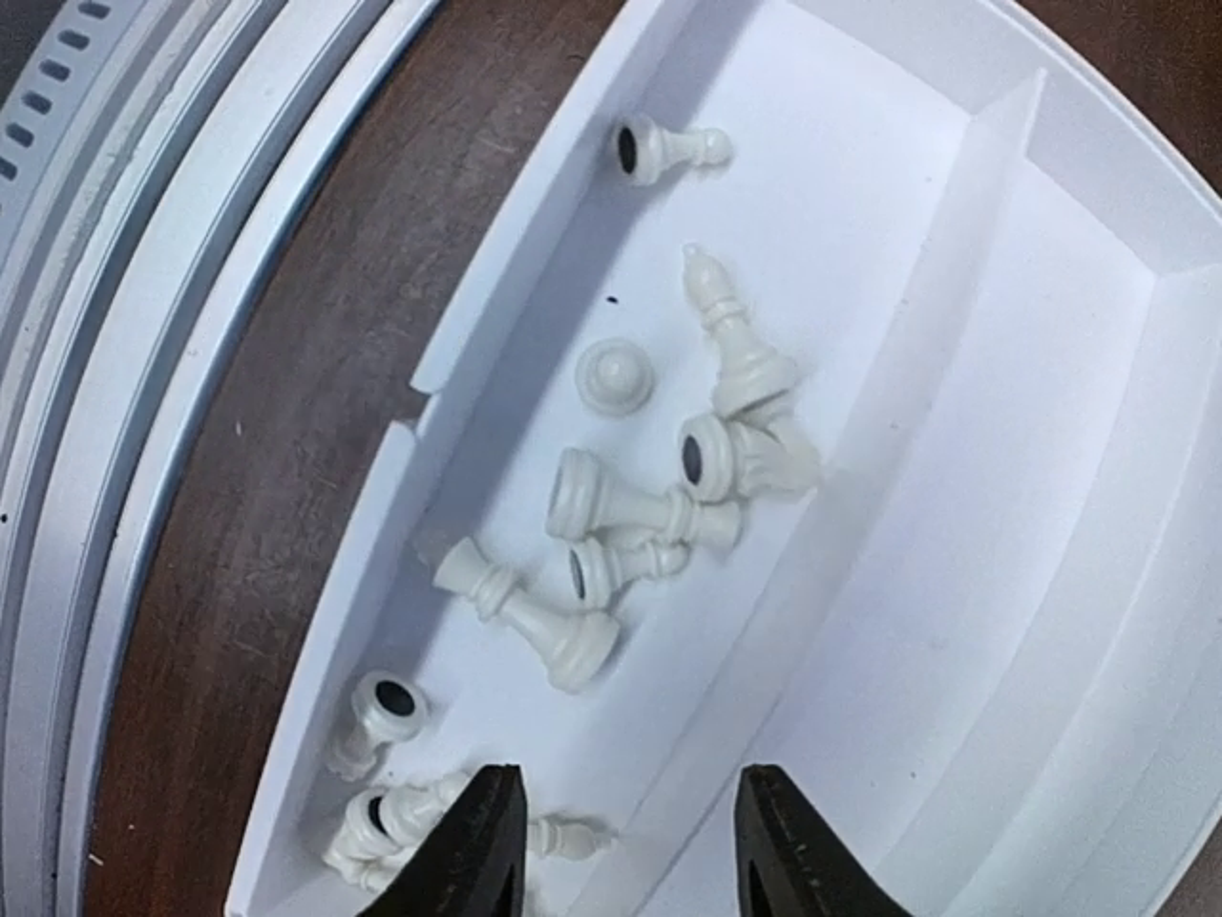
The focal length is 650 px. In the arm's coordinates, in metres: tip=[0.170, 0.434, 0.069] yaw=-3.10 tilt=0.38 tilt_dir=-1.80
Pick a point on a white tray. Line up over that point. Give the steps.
White tray: pixel (965, 640)
Where the gripper would land: (607, 681)
Gap right in the image ≈ 0.094 m
Gap up in the image ≈ 0.001 m
Image right, in the arm's axes = (cos(yaw), sin(yaw)) = (cos(-3.10), sin(-3.10)) = (-0.999, -0.042)
Image up, in the arm's axes = (-sin(yaw), cos(yaw)) = (0.042, -0.999)
Move = gap right × image right + gap up × image up = 0.094 × (-0.999, -0.042) + 0.001 × (0.042, -0.999) = (-0.094, -0.005) m
Target = tip + move = (0.170, 0.434) + (-0.094, -0.005) = (0.076, 0.429) m
Distance to move = √((-0.094)² + (-0.005)²) = 0.094 m
Lined up already (within 0.02 m)? 0.094 ≥ 0.02, so no
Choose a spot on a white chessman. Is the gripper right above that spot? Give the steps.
White chessman: pixel (652, 151)
Where the gripper would land: (607, 681)
Gap right in the image ≈ 0.011 m
Gap up in the image ≈ 0.114 m
Image right, in the arm's axes = (cos(yaw), sin(yaw)) = (cos(-3.10), sin(-3.10)) = (-0.999, -0.042)
Image up, in the arm's axes = (-sin(yaw), cos(yaw)) = (0.042, -0.999)
Move = gap right × image right + gap up × image up = 0.011 × (-0.999, -0.042) + 0.114 × (0.042, -0.999) = (-0.006, -0.114) m
Target = tip + move = (0.170, 0.434) + (-0.006, -0.114) = (0.164, 0.320) m
Distance to move = √((-0.006)² + (-0.114)²) = 0.114 m
Lined up (within 0.02 m)? 0.114 ≥ 0.02, so no
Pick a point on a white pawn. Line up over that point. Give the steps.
White pawn: pixel (575, 644)
Where the gripper would land: (607, 681)
Gap right in the image ≈ -0.006 m
Gap up in the image ≈ 0.014 m
Image right, in the arm's axes = (cos(yaw), sin(yaw)) = (cos(-3.10), sin(-3.10)) = (-0.999, -0.042)
Image up, in the arm's axes = (-sin(yaw), cos(yaw)) = (0.042, -0.999)
Move = gap right × image right + gap up × image up = -0.006 × (-0.999, -0.042) + 0.014 × (0.042, -0.999) = (0.007, -0.014) m
Target = tip + move = (0.170, 0.434) + (0.007, -0.014) = (0.177, 0.420) m
Distance to move = √(0.007² + (-0.014)²) = 0.016 m
Lined up already (within 0.02 m)? 0.016 < 0.02, so yes
